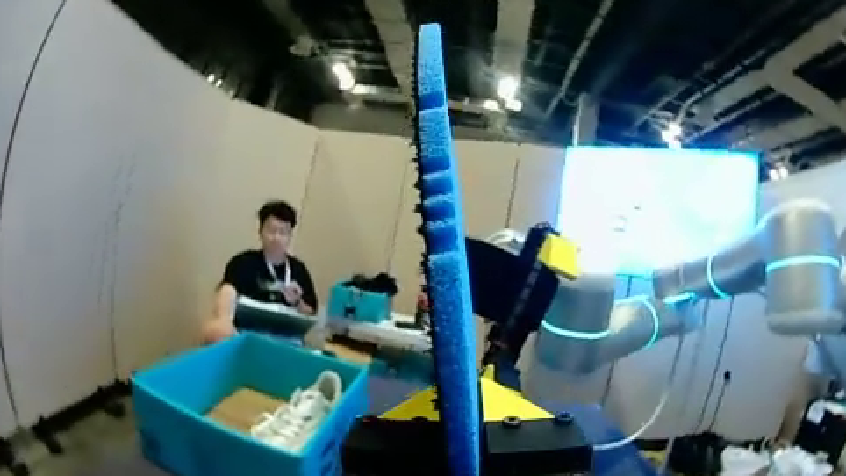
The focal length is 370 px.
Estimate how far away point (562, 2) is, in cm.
372.6
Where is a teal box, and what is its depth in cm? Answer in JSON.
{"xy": [348, 302], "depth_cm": 182.8}
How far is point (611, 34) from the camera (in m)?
3.99
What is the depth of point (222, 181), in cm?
209.8
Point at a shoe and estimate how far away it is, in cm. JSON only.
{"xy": [290, 425], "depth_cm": 47.9}
